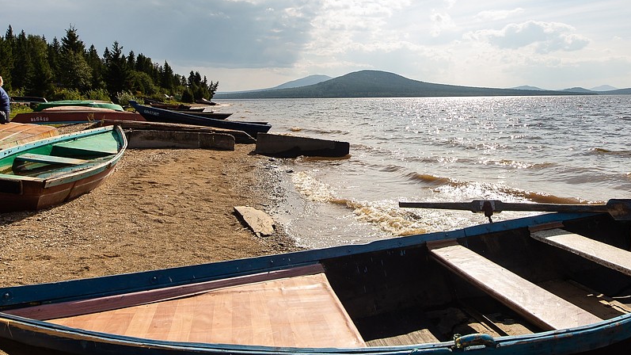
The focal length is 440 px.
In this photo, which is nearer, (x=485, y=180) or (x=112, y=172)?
(x=112, y=172)

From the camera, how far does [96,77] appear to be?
53.3m

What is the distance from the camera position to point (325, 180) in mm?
14429

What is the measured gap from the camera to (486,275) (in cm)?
396

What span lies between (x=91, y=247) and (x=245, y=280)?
3.98 m

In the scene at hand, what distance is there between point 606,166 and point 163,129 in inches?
680

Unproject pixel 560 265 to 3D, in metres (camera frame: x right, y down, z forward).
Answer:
(3.02, 1.08, 5.23)

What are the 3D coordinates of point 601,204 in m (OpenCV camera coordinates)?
(3.82, 0.37, 5.60)

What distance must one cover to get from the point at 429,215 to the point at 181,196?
18.7 feet

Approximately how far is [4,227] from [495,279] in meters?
7.19

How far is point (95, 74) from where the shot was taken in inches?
2122

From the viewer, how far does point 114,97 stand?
44.2 metres

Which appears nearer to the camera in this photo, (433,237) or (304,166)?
(433,237)

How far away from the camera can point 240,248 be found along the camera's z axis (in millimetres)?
7310

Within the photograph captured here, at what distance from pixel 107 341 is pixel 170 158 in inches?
514

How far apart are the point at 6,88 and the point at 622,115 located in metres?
61.4

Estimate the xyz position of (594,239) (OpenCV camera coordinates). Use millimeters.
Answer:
(3649, 811, 5490)

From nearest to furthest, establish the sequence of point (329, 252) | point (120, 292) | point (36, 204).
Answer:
point (120, 292)
point (329, 252)
point (36, 204)

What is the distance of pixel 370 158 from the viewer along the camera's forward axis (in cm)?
1983

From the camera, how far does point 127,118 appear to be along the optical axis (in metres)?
21.2

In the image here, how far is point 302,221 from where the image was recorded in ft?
31.0

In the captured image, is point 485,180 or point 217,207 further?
point 485,180

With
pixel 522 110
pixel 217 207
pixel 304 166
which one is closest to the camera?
pixel 217 207
